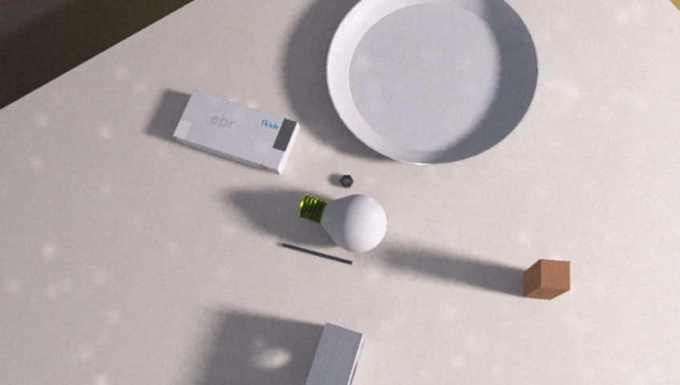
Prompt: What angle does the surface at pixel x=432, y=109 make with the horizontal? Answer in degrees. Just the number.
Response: 0

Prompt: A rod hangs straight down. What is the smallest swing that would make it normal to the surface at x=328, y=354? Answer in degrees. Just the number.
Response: 0

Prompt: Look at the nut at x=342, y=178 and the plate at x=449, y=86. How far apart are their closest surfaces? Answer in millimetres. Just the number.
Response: 37

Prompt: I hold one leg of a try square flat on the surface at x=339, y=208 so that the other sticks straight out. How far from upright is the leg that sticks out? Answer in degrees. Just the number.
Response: 34

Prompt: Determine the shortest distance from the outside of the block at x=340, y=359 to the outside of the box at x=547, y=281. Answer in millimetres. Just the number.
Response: 162

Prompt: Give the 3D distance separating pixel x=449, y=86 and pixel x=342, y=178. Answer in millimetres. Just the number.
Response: 157

